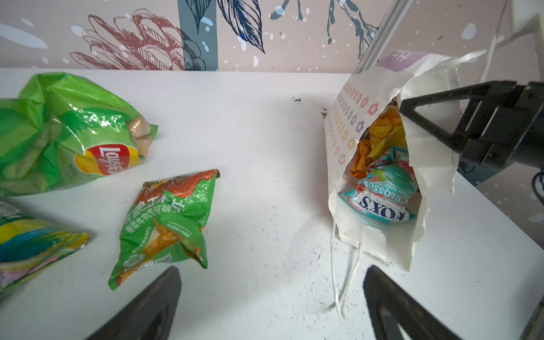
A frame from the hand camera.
Suppose the image were accidentally flipped top-to-bottom. On which side of centre would the crinkly teal foil packet at 380,202 then be, left or right?
A. right B. left
A
If this image is rotated 90 degrees clockwise, would the crinkly teal foil packet at 380,202 end up above or below the gripper?
A. above B. below
B
Cropping in from just one edge, from which edge, top or bottom, would the crinkly teal foil packet at 380,202 survive longer than the orange-yellow foil packet at 380,133?
A. bottom B. top
B
